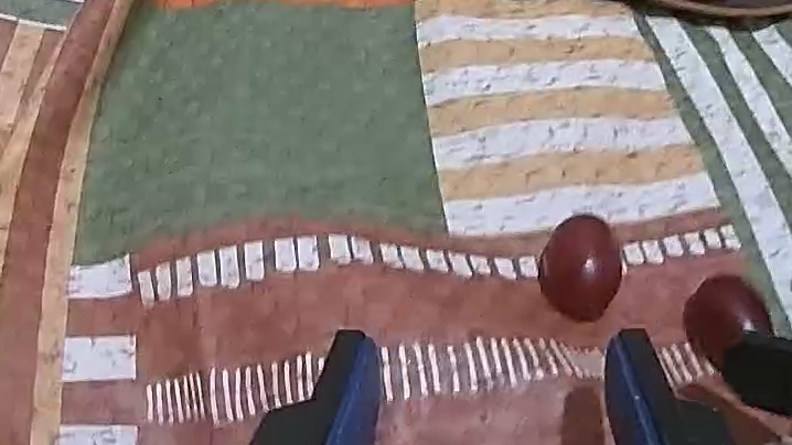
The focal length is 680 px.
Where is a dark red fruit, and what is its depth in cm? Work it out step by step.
Location: (582, 263)
Opposite edges: (560, 311), (605, 221)
Size in pixels = √((605 - 560)² + (311 - 221)²) = 101 px
Actual size ≈ 2.6 cm
Depth = focal length × actual size / size in pixels = 680 × 2.6 / 101 = 17.5 cm
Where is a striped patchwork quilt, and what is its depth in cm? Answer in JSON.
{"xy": [166, 89], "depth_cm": 19.5}
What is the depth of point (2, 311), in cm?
13.9
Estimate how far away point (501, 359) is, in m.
0.151
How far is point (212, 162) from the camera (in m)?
0.181
